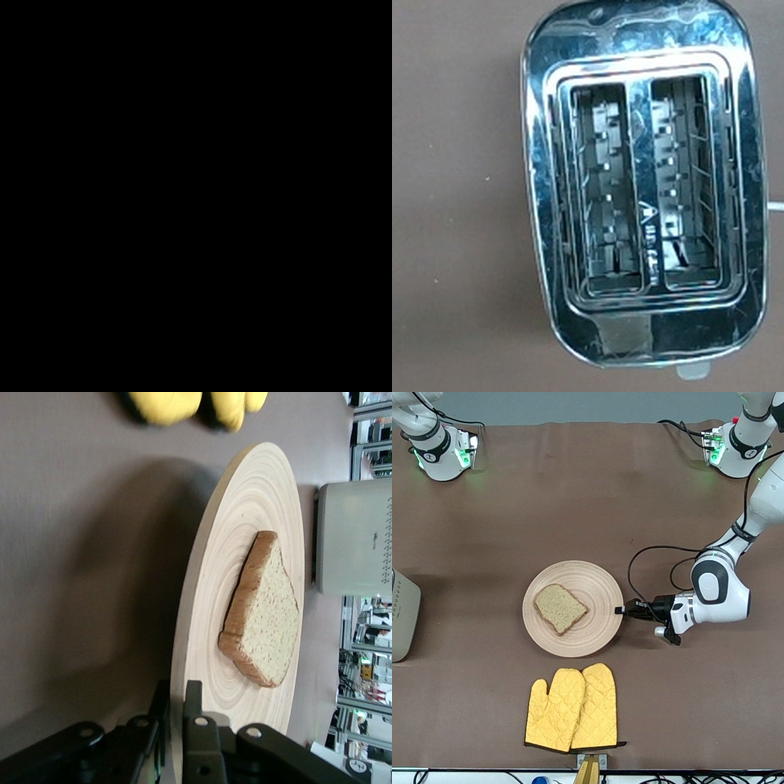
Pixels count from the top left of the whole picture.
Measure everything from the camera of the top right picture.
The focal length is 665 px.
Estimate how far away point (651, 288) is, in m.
0.447
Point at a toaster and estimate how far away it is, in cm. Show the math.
Location: (642, 197)
Opposite edges: (529, 191), (766, 169)
Apparent span = √((766 − 529)² + (191 − 169)²) = 238 px
Real span ≈ 15.6 cm
Depth = focal length × real span ÷ apparent span = 665 × 15.6 ÷ 238 = 43.6 cm
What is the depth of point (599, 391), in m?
0.644
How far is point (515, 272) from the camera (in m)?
0.632
